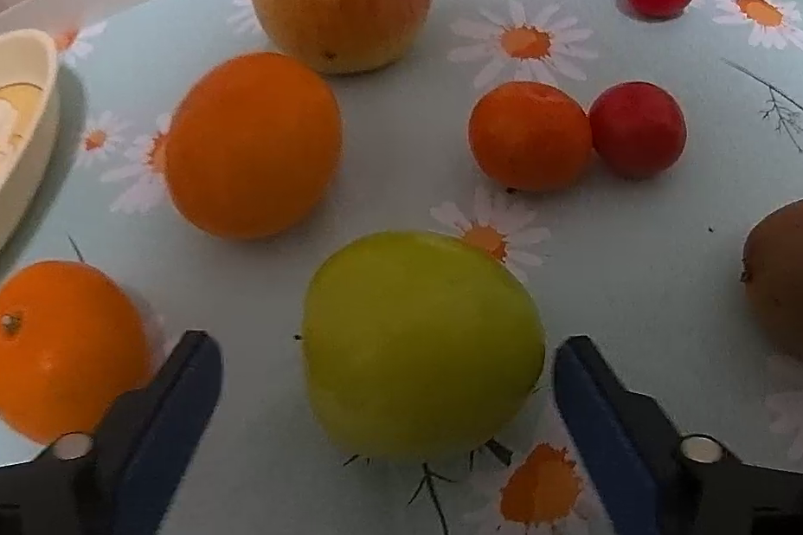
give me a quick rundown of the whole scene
Several fruits are spread out on a pale blue surface printed with white daisies. A green apple is in the middle, with orange fruits, small red round items and a brown fruit around it. Part of a cream-coloured dish shows at the left edge.
How far should the jaws open to grab the large green apple at pixel (x=421, y=345)?
5.0cm
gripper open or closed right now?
The gripper is open.
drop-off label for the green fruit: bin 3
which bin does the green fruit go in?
Bin 3
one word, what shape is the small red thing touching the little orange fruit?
Round
